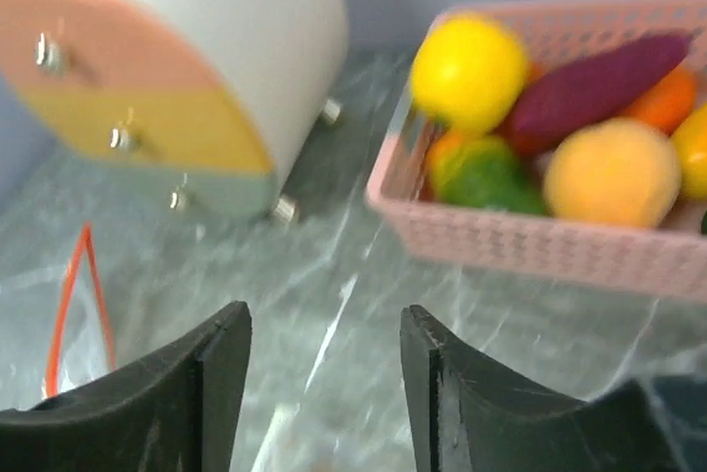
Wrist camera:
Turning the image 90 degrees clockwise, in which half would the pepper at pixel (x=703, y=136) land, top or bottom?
bottom
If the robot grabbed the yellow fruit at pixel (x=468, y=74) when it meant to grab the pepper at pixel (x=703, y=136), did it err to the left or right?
left
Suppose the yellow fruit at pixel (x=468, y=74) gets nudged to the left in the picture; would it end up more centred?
yes
